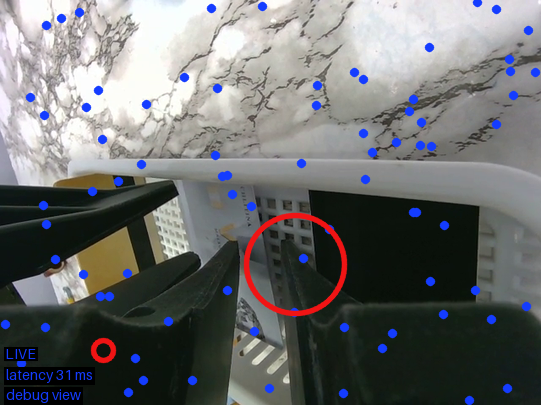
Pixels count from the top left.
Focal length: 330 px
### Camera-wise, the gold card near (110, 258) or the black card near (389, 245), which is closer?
The black card.

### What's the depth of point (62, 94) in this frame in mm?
313 millimetres.

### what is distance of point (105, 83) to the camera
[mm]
243 millimetres.

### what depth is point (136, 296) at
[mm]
144 millimetres.

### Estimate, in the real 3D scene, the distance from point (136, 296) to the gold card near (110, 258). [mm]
106 millimetres.

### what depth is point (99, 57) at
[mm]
240 millimetres.

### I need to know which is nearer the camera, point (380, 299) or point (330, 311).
Point (330, 311).

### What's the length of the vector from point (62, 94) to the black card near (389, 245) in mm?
332 millimetres.

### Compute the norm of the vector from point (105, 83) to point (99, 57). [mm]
19 millimetres.

